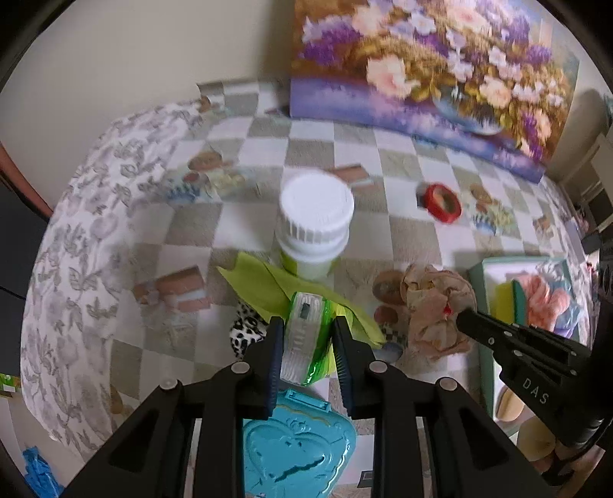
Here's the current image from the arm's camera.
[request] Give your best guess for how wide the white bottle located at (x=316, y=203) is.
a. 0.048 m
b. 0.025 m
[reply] a.
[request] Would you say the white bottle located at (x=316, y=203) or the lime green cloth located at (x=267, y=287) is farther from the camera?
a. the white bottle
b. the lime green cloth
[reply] b.
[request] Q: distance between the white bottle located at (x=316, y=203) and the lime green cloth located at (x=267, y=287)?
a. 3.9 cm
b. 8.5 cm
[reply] b.
